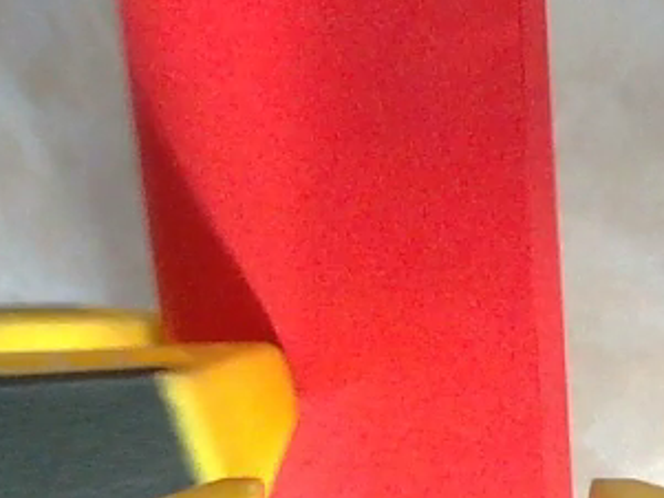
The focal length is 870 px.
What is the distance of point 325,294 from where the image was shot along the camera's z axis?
0.548ft

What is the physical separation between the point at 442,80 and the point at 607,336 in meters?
0.05

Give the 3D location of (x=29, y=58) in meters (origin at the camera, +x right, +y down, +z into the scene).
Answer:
(-0.084, -0.054, 0.249)

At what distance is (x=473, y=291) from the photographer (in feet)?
0.47

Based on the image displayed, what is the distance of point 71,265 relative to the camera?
0.846ft

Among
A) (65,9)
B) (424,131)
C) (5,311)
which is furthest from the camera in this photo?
(65,9)

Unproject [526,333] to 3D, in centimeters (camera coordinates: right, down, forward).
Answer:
(3.1, 1.4, 13.9)

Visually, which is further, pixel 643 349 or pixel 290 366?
pixel 290 366

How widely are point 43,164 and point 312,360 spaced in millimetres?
125

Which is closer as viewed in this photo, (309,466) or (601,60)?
(601,60)

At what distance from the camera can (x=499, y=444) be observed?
147 mm

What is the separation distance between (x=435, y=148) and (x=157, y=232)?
0.08 m

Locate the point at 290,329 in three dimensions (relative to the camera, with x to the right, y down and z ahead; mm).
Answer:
(-8, 16, 176)

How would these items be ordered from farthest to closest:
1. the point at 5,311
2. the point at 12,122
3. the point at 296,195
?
1. the point at 12,122
2. the point at 5,311
3. the point at 296,195

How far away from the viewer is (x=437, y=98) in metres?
0.14

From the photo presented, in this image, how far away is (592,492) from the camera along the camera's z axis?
9.0cm

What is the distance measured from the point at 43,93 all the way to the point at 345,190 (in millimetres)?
126

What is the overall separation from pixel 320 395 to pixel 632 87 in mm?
88

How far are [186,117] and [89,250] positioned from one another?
3.00 inches

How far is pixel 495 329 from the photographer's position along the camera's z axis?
14.3 cm

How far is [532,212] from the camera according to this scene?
0.434ft

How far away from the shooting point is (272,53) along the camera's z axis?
164 millimetres

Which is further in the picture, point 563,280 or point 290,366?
point 290,366
